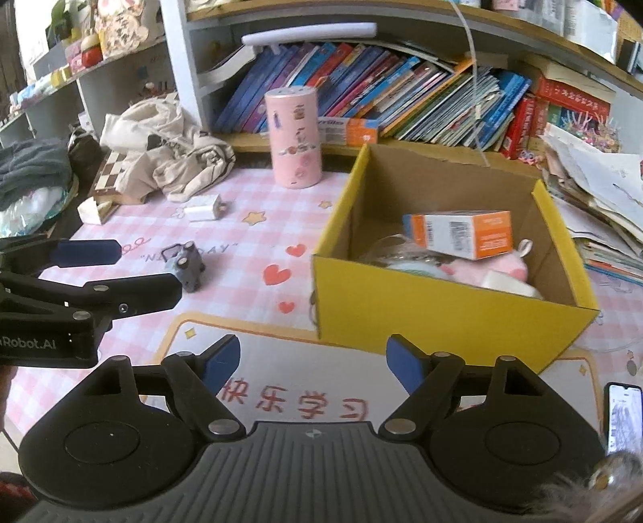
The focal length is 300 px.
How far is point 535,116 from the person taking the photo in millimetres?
423

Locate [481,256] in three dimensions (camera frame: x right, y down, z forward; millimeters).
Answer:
(156, -10, 243)

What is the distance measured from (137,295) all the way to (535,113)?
0.695 meters

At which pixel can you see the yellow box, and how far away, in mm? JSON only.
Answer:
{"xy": [442, 314], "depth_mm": 210}

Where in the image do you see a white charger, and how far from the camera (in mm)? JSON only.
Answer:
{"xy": [203, 209], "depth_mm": 439}

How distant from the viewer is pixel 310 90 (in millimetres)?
404

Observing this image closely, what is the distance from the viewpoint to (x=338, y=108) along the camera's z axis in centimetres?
52.7

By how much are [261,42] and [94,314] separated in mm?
479

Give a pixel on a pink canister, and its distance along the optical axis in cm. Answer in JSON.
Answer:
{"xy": [295, 136], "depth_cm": 43.3}

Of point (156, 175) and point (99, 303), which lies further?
point (156, 175)

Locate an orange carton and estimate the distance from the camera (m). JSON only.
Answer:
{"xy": [458, 233], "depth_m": 0.261}

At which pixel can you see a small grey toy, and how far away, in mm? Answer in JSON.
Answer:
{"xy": [187, 267], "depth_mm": 331}

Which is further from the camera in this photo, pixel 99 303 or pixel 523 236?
pixel 523 236

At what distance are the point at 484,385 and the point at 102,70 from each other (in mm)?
1031

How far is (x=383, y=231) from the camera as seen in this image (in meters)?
0.401

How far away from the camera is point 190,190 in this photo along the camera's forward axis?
19.95 inches

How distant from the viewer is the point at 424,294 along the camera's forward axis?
0.663 ft

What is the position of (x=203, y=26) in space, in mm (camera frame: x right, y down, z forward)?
(-212, -478, 422)

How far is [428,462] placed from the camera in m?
0.044

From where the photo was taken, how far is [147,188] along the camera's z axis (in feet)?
1.633

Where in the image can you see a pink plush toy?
(482, 269)

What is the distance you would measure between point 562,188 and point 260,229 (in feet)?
1.646

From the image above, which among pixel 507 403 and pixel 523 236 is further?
pixel 523 236
